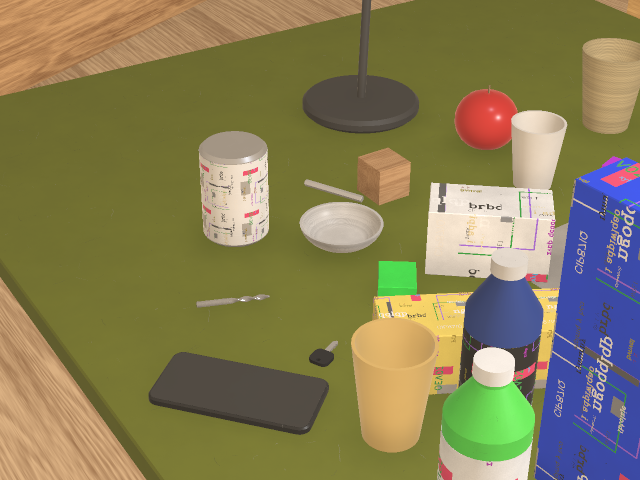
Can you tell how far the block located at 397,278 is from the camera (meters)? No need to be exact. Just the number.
1.2
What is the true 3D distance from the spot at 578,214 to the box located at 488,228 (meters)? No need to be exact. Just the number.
0.4
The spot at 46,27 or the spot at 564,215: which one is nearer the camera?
spot at 564,215
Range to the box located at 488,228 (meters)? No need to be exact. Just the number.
1.2
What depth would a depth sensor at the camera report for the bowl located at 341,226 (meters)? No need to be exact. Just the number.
1.3
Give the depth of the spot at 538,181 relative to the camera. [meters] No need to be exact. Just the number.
1.4
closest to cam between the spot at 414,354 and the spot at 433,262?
spot at 414,354
